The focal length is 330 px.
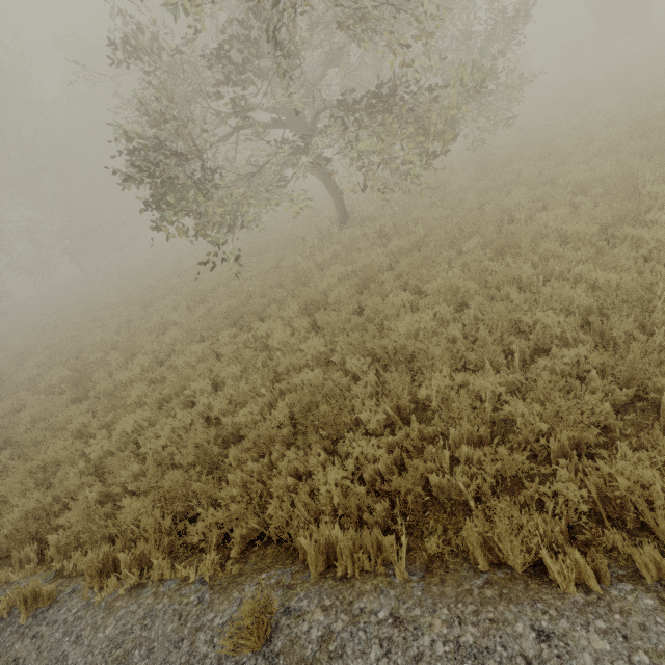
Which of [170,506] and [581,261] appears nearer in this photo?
[170,506]

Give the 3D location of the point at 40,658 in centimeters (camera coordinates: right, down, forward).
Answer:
(-294, 328, 335)

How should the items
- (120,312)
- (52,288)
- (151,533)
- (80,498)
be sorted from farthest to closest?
(52,288)
(120,312)
(80,498)
(151,533)

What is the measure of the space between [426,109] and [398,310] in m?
5.29

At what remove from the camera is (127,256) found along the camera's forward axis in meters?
33.5

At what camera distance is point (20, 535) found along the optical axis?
512 cm

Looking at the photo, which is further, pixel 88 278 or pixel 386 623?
pixel 88 278

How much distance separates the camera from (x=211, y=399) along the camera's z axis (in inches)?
254

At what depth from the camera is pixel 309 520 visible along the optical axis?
389 cm

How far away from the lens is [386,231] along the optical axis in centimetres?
1038

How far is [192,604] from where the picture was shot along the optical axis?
3314 mm

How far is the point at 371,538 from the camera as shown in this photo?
3367 millimetres

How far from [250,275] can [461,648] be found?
11586 millimetres

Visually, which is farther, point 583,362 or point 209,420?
point 209,420

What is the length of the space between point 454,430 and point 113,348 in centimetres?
1213

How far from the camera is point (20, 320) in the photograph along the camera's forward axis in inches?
958

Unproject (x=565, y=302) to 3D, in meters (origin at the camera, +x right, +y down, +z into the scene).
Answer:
(3.35, -0.43, 4.78)

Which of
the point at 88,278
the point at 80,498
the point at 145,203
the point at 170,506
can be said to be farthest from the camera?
the point at 88,278

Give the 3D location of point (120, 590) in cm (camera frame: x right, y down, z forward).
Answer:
(-239, 290, 374)

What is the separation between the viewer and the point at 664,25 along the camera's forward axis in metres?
27.0
